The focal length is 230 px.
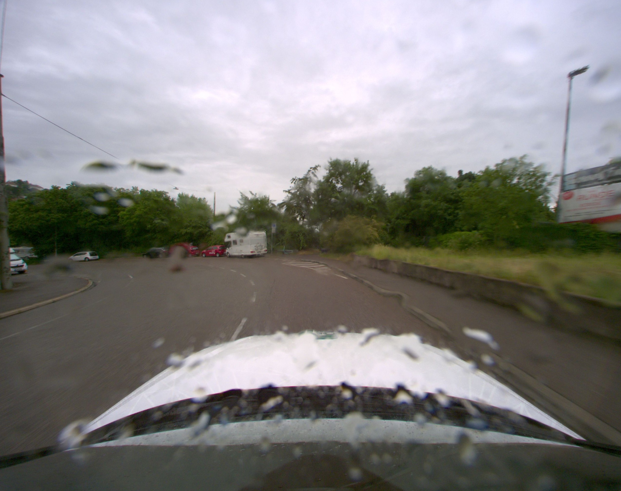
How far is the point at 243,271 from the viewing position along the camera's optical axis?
15.2m

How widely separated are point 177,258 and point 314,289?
3135 centimetres

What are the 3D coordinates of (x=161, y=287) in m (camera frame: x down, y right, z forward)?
(1.99, -7.08, 10.75)

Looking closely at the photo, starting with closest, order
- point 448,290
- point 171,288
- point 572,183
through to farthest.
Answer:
point 448,290
point 171,288
point 572,183

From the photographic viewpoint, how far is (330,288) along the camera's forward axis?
797 centimetres

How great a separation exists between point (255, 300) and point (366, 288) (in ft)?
11.6

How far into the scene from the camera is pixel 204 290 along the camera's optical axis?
926cm

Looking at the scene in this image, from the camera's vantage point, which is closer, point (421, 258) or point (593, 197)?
point (421, 258)

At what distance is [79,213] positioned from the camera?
3764 centimetres

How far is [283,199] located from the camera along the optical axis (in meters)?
33.5

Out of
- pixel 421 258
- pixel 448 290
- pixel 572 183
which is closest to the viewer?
pixel 448 290

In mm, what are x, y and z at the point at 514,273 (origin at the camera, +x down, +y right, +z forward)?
(625, 4366, 5070)

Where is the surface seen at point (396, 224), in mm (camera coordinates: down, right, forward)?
(-2200, 9341, 26653)

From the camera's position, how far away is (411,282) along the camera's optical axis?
309 inches

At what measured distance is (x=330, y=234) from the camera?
2094 centimetres

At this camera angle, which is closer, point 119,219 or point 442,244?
point 442,244

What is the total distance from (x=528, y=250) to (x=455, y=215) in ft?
26.6

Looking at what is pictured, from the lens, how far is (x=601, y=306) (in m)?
3.23

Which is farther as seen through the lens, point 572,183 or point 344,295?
point 572,183

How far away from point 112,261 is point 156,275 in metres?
25.3

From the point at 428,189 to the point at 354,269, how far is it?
19609 mm

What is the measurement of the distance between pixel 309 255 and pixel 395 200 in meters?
12.5

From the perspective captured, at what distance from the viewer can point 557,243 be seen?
13.6 metres
